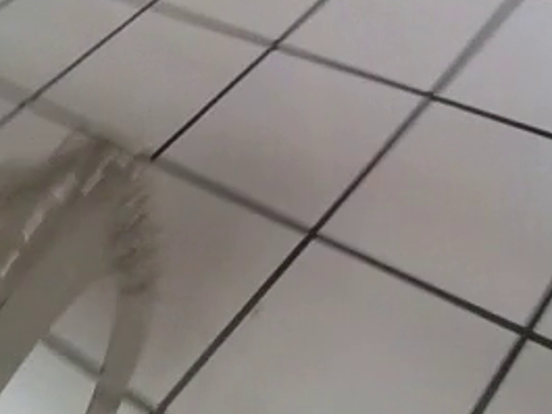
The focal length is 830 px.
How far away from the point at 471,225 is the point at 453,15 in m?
0.15

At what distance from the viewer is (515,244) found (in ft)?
1.09

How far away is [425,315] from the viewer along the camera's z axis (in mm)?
320

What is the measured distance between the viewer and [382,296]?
33.0 cm

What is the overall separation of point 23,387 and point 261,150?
0.497 ft

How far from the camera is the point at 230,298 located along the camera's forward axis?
1.126 feet

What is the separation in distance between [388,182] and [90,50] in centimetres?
21.5

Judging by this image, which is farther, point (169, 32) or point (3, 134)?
point (169, 32)

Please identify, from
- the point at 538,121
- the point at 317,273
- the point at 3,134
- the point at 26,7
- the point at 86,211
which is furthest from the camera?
the point at 26,7

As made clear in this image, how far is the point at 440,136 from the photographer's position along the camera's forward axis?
383 mm

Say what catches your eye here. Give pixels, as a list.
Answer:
- blurred keyring (11, 259)

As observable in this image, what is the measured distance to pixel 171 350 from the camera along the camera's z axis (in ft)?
1.09

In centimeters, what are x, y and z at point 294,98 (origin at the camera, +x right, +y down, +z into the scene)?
(1.0, -5.6, 42.1)

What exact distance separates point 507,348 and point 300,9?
0.25 metres

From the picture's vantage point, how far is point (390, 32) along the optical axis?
0.44m

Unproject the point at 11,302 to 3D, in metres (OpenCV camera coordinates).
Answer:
(-0.058, 0.021, 0.183)

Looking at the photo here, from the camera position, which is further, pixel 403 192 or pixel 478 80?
pixel 478 80

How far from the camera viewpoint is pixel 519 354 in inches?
11.83
